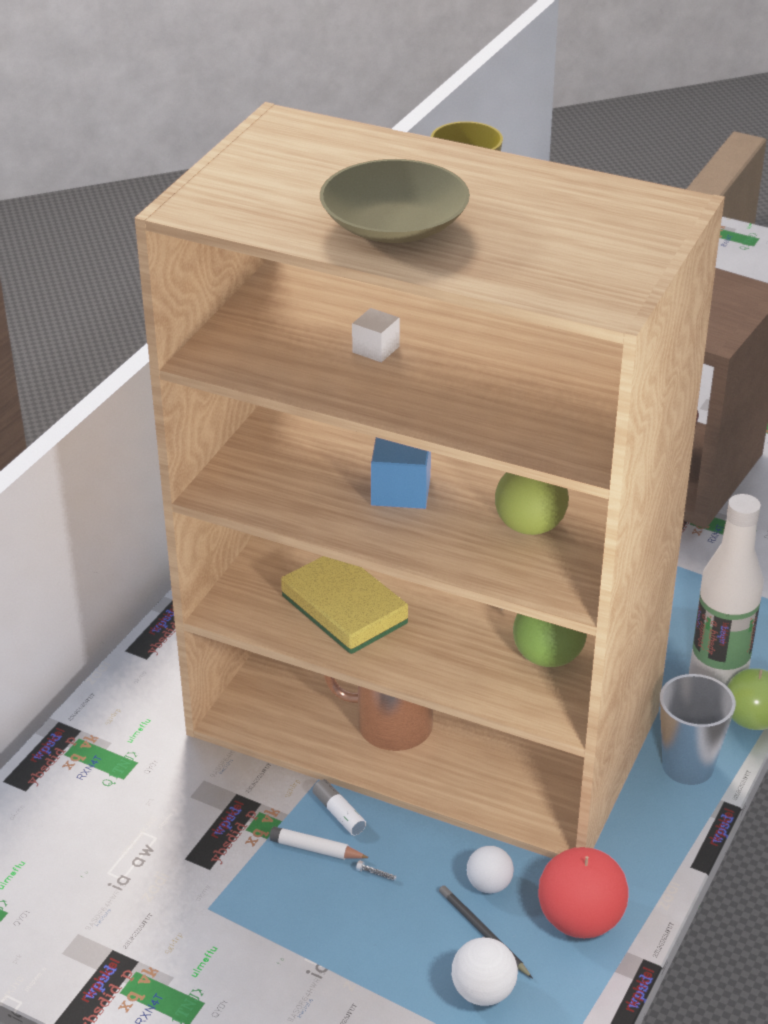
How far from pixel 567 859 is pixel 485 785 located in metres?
0.171

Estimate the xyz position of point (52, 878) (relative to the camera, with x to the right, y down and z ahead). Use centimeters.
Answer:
(-30.7, 34.0, 169.0)

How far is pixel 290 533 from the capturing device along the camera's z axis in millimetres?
1612

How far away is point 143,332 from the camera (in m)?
3.513

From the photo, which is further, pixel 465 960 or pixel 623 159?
pixel 623 159

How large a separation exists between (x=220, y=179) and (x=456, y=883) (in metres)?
0.673

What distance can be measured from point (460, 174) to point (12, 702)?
27.95 inches

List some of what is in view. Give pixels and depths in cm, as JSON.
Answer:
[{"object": "cup", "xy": [693, 726], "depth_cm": 171.6}, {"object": "bottle", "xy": [729, 597], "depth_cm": 178.9}]

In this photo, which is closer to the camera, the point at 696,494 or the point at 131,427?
the point at 131,427

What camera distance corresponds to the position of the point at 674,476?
5.272 ft

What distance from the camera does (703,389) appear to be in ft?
7.570

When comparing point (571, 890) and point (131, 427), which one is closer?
point (571, 890)

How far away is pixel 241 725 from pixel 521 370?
1.665 ft

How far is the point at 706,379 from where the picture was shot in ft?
7.628

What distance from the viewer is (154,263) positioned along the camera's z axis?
149.8cm

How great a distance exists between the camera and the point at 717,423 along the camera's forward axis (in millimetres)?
1999

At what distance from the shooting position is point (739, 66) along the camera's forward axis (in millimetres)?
4367

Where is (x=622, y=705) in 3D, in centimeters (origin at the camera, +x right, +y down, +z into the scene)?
(21.7, 17.6, 166.3)
